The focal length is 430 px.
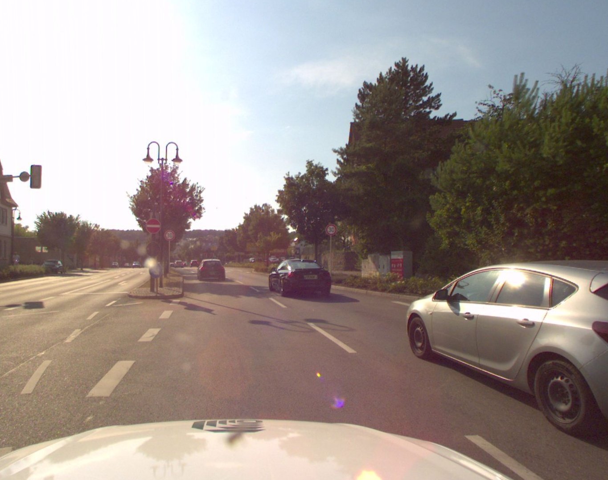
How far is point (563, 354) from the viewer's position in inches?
163

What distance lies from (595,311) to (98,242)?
78998mm

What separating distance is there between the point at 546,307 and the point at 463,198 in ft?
49.7

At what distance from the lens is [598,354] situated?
3.80 metres

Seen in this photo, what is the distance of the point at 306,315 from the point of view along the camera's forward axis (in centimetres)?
1124

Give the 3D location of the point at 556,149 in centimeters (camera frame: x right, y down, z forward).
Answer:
(684, -247, 1389)

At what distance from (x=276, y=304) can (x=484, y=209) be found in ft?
28.7

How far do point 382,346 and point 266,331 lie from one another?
2.30 meters

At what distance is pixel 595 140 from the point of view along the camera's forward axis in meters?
14.1

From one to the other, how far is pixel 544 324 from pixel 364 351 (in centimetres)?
288

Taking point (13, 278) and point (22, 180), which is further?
point (13, 278)

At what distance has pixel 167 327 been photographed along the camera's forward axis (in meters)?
8.98

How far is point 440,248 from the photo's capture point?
19.2 meters

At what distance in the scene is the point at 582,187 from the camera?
14.0m

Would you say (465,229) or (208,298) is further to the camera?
(465,229)

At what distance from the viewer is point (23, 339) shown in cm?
724

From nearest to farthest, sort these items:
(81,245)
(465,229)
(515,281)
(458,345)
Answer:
1. (515,281)
2. (458,345)
3. (465,229)
4. (81,245)

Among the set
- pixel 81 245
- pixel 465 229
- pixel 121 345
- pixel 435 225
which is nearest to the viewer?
pixel 121 345

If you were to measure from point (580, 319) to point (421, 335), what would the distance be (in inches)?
117

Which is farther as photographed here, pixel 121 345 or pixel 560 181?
pixel 560 181

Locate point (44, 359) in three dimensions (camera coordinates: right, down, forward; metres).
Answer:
(-3.89, 1.77, 5.81)

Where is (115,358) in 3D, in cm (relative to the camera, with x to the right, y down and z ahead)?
(-283, 176, 601)

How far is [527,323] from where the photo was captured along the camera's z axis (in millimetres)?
4557
